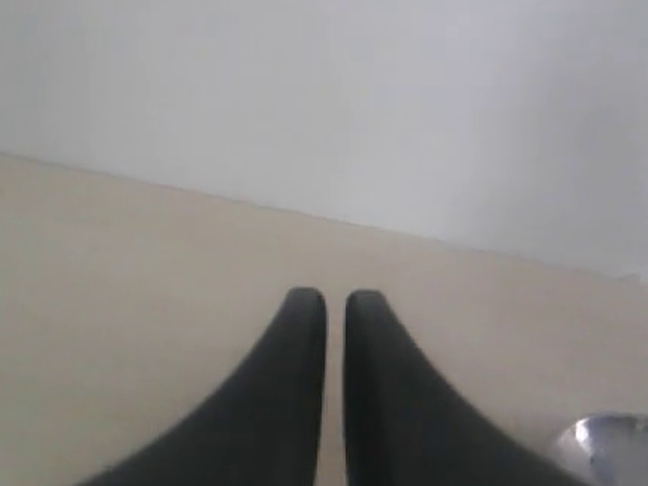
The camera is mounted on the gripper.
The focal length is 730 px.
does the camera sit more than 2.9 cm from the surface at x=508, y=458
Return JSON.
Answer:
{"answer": true}
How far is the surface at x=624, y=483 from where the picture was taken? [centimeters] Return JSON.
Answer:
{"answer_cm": 46.5}
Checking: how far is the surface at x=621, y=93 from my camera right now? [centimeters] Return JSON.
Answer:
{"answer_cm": 62.1}
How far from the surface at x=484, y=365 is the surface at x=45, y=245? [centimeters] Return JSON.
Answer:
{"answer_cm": 33.6}
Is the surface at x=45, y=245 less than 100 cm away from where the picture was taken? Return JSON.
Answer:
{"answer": true}
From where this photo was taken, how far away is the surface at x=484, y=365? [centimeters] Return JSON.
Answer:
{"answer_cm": 54.1}
